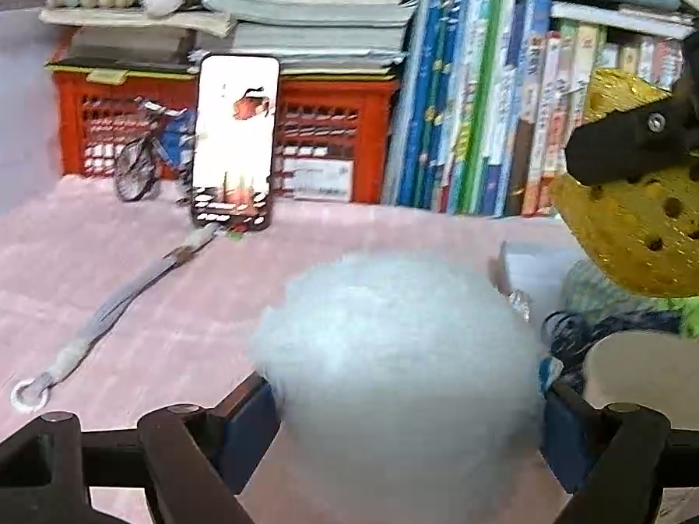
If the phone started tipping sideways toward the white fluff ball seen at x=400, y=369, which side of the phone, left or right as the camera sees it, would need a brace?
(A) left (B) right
(B)
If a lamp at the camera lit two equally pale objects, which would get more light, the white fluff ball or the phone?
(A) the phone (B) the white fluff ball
(B)
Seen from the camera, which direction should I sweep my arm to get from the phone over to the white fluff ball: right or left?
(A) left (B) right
(B)
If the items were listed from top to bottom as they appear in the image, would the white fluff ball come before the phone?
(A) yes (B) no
(B)
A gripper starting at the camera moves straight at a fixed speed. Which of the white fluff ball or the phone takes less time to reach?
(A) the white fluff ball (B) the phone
(A)
